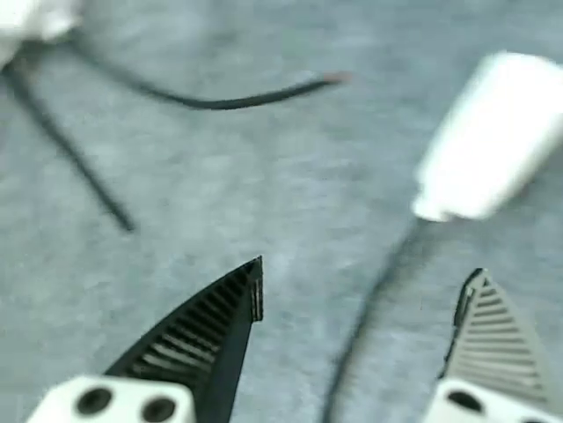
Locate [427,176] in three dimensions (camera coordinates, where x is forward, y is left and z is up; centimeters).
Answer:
(14.1, -5.2, 1.2)

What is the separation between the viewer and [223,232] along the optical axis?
17.4cm

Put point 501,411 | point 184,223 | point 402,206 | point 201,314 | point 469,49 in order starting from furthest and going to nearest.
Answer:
1. point 184,223
2. point 402,206
3. point 469,49
4. point 201,314
5. point 501,411

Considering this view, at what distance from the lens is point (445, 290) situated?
0.529 feet

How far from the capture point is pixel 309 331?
0.592 feet

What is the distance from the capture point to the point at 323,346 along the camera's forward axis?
181mm

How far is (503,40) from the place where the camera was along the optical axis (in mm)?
131

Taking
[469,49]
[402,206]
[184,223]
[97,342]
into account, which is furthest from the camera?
[97,342]

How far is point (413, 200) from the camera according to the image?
0.503 ft

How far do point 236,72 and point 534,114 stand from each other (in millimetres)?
101

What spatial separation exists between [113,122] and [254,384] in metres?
0.138

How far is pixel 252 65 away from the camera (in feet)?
0.494

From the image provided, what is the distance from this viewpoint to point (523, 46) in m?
0.131

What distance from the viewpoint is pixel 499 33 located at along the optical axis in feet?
0.430

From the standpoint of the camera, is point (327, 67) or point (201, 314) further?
point (327, 67)

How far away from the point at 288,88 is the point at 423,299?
0.331ft

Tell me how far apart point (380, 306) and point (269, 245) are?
0.176ft

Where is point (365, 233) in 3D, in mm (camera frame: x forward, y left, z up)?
(161, -34, -9)

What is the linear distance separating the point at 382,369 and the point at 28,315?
0.185m

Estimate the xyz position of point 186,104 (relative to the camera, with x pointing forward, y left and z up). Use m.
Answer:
(0.160, 0.038, 0.043)

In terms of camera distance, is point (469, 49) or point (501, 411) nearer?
point (501, 411)

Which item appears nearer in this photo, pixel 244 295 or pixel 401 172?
pixel 244 295
